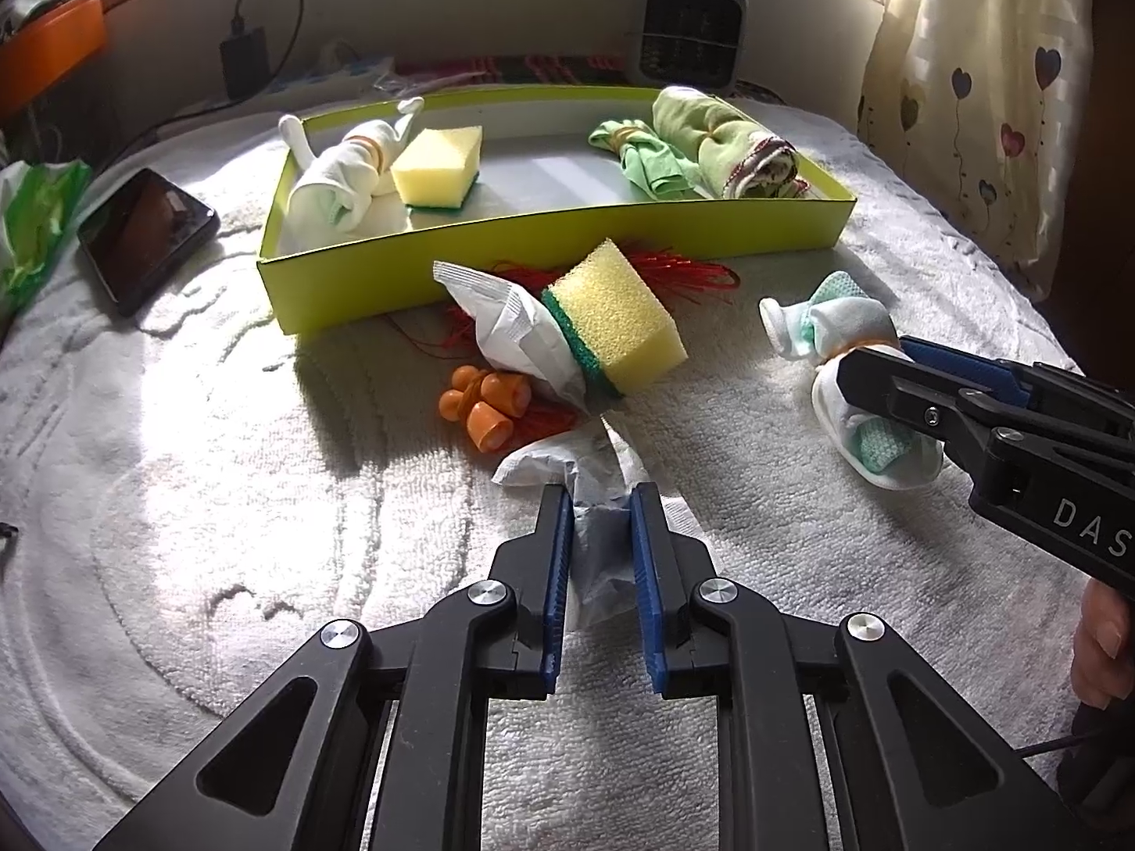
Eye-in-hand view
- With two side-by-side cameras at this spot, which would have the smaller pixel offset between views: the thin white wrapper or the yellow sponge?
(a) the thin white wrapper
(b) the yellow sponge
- (b)
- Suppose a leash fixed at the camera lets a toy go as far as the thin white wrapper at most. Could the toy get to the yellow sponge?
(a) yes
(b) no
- (b)
